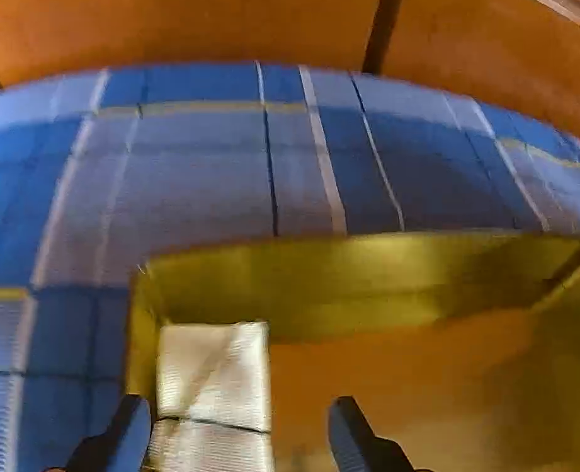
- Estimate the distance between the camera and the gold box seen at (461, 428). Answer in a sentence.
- That's 6.6 inches.
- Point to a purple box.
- This photo doesn't show any purple box.
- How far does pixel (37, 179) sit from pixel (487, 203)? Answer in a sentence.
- I get 12.8 inches.
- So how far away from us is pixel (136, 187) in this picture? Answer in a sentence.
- Pixel (136, 187) sits about 9.1 inches away.
